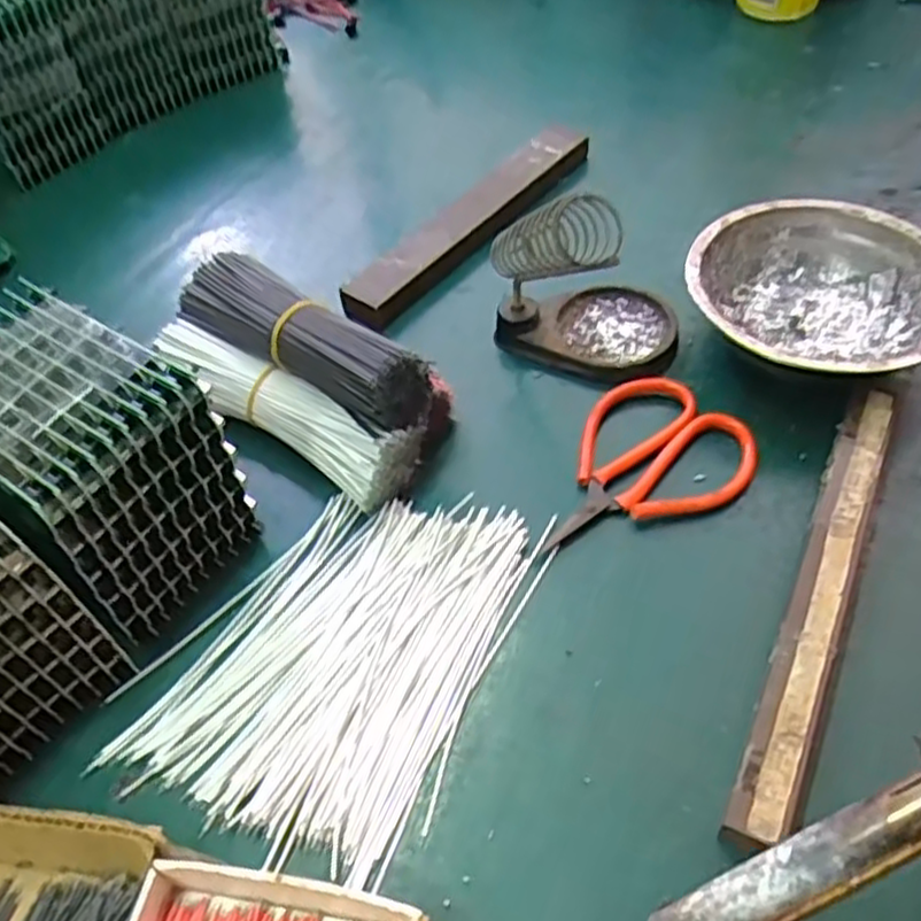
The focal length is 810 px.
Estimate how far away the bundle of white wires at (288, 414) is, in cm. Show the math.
Endpoints: (153, 343), (419, 461)
True size ≈ 14.1 cm
Size in the image = sqrt((419 - 153)^2 + (461 - 343)^2) = 291 px
Distance = focal length * true size / size in the image = 810 * 14.1 / 291 = 39.2 cm
